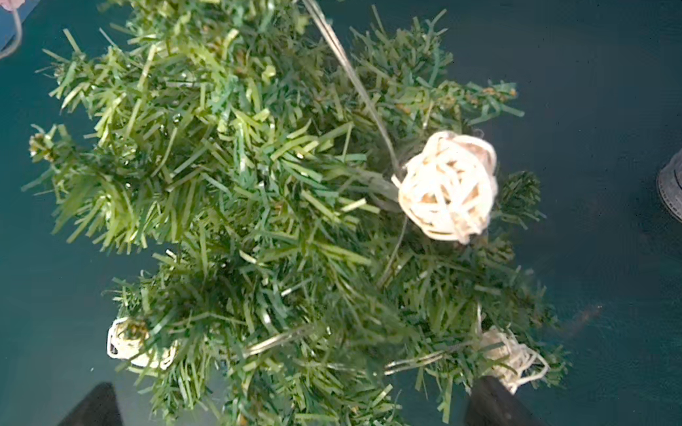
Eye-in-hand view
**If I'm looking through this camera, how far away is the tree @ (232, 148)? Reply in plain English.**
I'd say 14.5 centimetres.

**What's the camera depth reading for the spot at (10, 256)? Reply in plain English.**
Its depth is about 50.0 centimetres.

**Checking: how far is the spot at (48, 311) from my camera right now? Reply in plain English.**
About 47.1 centimetres from the camera.

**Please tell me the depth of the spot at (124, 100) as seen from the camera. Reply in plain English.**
That's 14.3 centimetres.

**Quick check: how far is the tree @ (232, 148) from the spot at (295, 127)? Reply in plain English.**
That's roughly 2.4 centimetres.

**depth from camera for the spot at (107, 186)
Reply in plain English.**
Around 13.7 centimetres.

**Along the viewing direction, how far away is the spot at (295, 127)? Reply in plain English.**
The camera is 13.7 centimetres from the spot at (295, 127).

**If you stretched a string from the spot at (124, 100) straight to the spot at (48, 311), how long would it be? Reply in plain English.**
It comes to 43.9 centimetres.

